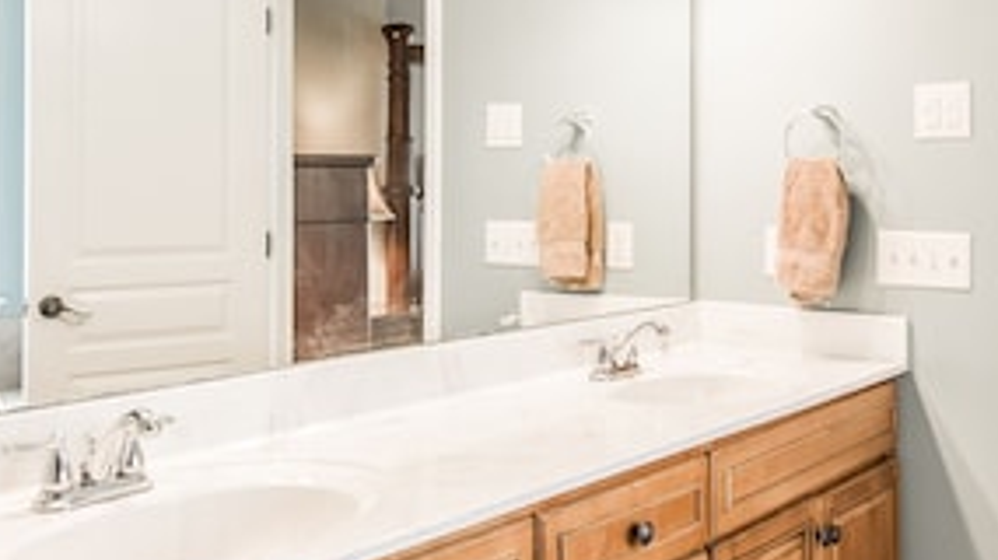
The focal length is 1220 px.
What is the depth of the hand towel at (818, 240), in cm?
267.8
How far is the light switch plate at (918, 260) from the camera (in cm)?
265.6
